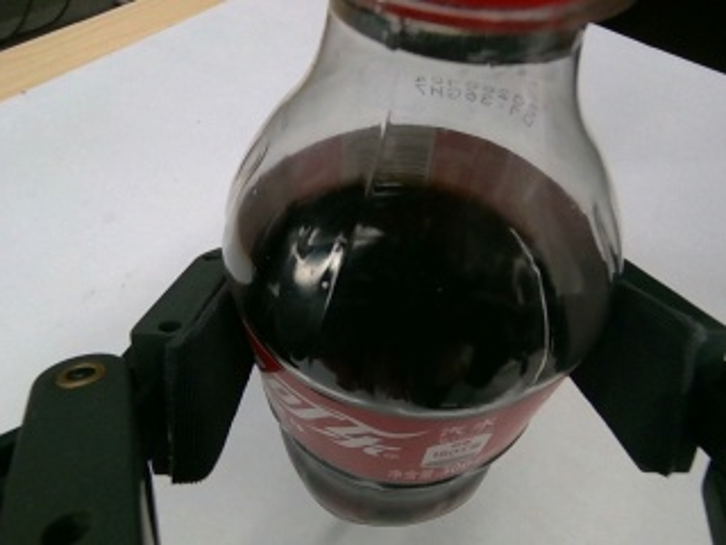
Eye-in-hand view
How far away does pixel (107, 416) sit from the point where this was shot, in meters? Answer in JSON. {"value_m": 0.062}
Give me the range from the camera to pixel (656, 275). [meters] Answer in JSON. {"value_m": 0.269}
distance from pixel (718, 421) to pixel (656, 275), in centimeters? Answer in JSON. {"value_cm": 22.6}
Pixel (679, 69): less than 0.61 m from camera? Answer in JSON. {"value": true}
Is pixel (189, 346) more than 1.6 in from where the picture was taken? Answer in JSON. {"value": true}
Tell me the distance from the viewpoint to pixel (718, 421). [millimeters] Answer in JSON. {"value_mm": 73}
